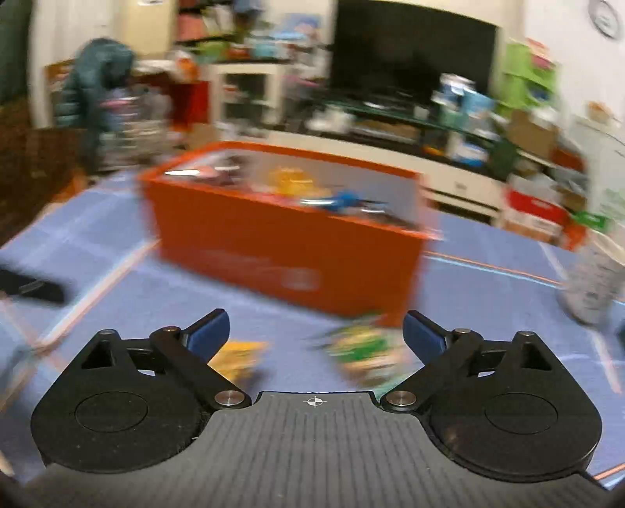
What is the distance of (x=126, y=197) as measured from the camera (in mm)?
446

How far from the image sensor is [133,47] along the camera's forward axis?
1.537m

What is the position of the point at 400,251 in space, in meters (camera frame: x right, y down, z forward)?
(0.063, 0.005, 0.219)

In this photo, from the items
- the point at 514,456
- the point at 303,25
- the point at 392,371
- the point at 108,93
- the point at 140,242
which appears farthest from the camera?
the point at 303,25

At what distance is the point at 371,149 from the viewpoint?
4.694 ft

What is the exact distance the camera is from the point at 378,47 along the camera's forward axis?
140.9 cm

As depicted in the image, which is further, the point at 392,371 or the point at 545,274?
the point at 545,274

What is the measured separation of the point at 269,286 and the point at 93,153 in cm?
144.5

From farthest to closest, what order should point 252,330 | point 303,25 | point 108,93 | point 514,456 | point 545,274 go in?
point 303,25, point 108,93, point 545,274, point 252,330, point 514,456

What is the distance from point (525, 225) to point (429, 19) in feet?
4.144

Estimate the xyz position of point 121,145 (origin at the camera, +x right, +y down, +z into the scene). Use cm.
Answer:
(-99.6, -50.2, 116.0)

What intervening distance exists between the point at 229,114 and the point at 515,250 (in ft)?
5.930

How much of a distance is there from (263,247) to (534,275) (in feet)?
1.335

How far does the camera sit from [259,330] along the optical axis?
24.9 cm

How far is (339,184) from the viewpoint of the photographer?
0.380 m

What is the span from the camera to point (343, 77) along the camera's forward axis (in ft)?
5.168

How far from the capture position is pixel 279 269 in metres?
0.262

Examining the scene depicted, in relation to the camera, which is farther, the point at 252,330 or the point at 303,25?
the point at 303,25

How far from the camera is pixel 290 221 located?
232mm

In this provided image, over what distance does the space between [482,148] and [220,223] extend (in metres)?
1.475

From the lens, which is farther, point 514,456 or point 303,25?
point 303,25

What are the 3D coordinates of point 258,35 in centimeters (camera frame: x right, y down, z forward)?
(-42.9, -148.4, 164.7)

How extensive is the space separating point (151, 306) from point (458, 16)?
1.884 meters
